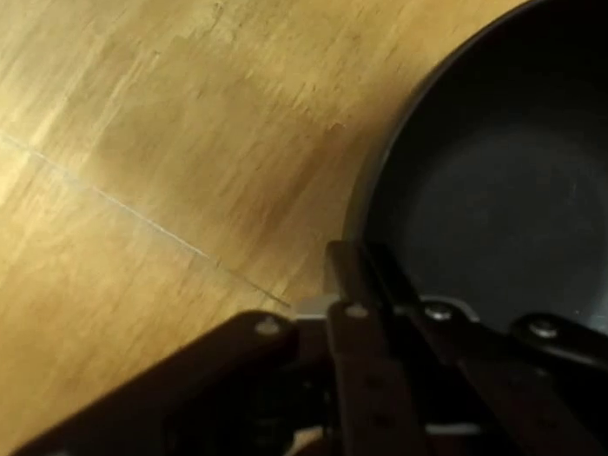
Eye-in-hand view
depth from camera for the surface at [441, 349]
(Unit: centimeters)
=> 11.8 cm.
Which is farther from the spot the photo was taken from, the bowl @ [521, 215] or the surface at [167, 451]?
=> The bowl @ [521, 215].
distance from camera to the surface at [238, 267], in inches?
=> 9.7 in.
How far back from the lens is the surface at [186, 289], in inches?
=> 9.5 in.
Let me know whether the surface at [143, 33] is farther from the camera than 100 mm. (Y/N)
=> Y.
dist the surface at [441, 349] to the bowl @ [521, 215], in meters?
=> 0.132 m.
